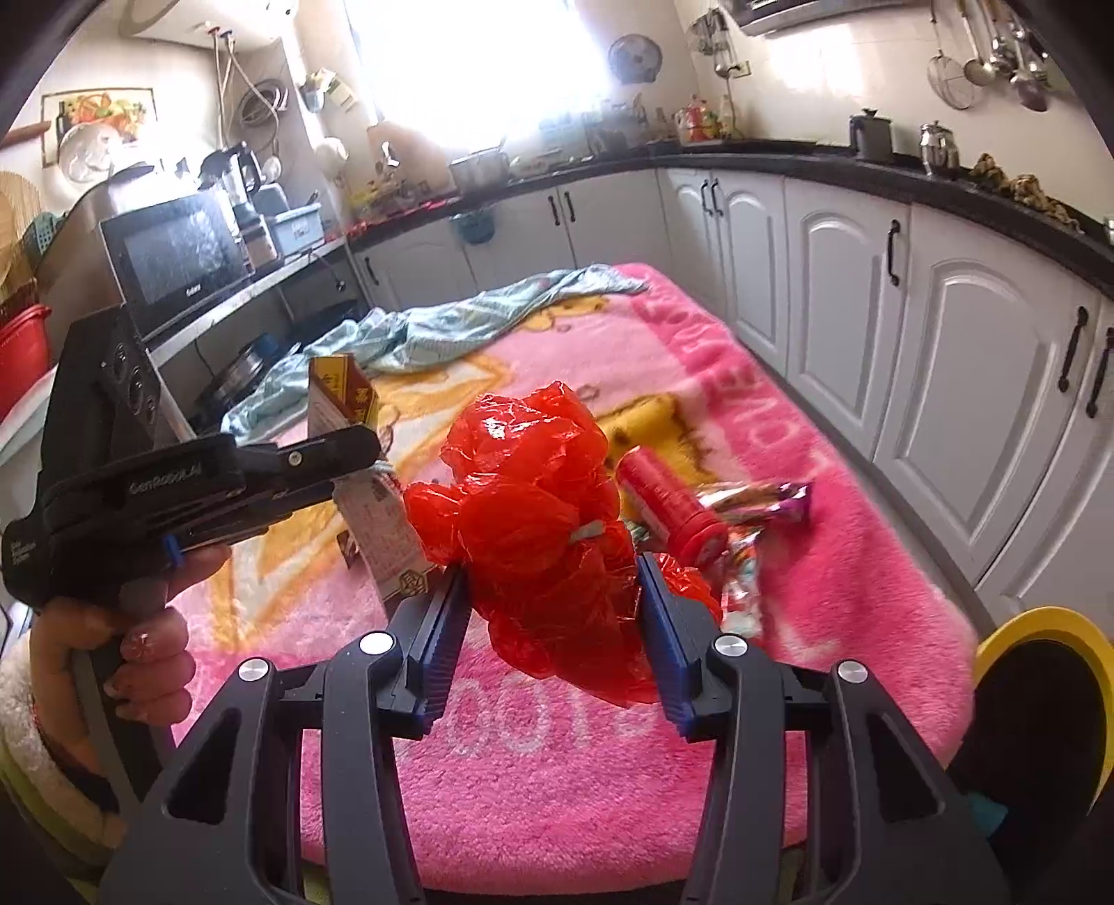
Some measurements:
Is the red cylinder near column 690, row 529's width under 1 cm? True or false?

False.

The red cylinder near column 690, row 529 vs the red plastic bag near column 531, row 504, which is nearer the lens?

red plastic bag

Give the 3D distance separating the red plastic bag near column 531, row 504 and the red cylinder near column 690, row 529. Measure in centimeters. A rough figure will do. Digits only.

15

